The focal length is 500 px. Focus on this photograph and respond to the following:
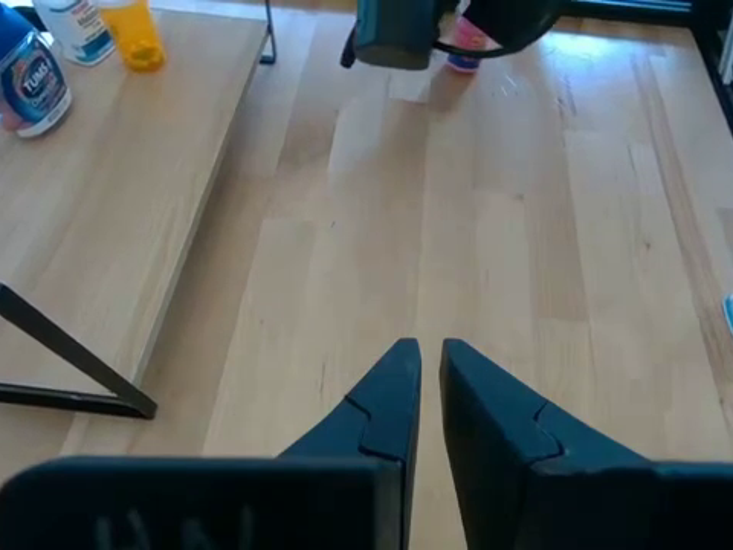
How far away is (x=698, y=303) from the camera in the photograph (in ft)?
1.343

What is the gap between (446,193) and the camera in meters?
0.481

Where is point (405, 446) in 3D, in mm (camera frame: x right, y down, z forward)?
(5, 22, 62)

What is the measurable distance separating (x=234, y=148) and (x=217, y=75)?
0.070 metres

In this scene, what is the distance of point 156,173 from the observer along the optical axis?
42.2 centimetres

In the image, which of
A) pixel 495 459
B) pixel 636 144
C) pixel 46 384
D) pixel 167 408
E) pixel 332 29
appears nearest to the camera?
pixel 495 459

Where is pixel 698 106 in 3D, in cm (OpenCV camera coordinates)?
(38.6, -19.6, 55.6)

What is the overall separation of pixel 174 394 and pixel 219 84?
29.3cm

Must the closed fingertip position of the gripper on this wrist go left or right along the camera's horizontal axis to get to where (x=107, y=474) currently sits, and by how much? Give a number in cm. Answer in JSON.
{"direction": "left", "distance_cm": 3.3}

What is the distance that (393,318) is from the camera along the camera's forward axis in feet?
1.339

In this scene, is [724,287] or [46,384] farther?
[724,287]

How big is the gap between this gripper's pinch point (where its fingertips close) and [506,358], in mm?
299

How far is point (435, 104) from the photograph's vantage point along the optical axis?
551 mm

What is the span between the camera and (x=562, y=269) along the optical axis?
1.422 feet

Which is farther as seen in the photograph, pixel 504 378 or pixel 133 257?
pixel 133 257

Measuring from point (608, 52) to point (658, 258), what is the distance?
327mm

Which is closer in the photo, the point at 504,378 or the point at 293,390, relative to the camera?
the point at 504,378

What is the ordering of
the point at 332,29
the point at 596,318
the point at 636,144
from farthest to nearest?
the point at 332,29
the point at 636,144
the point at 596,318

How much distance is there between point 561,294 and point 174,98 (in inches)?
15.51

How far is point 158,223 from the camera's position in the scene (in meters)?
0.396

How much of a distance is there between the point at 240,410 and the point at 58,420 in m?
0.129

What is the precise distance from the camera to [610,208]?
470 mm

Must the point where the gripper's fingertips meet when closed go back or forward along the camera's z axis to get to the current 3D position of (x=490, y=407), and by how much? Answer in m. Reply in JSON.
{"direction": "back", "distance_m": 0.037}

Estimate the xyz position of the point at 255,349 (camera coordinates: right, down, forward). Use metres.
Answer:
(-0.087, 0.058, 0.393)

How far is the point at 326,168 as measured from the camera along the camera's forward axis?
1.624ft

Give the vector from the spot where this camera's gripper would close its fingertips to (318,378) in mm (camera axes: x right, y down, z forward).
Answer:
(-51, 59, 272)

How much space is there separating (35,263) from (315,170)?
0.811 ft
